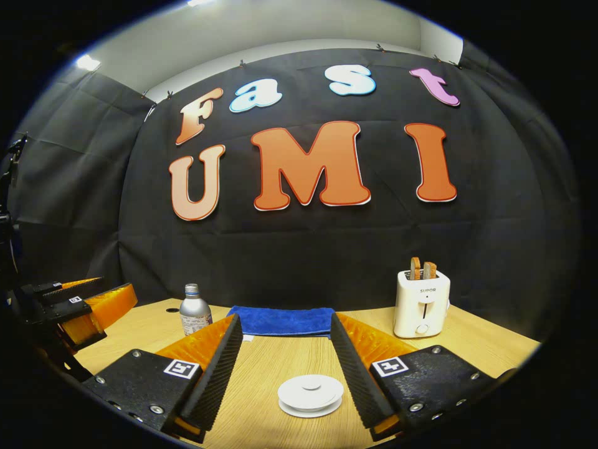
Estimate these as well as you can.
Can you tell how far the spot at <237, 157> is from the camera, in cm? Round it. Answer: 64 cm.
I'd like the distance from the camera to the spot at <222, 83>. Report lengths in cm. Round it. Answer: 68 cm.
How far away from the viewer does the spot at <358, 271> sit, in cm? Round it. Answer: 57 cm.
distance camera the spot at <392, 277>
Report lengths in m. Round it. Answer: 0.56 m.
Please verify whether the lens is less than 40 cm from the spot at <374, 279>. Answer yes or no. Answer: No.
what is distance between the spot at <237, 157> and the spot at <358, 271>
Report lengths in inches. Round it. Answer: 23 in.
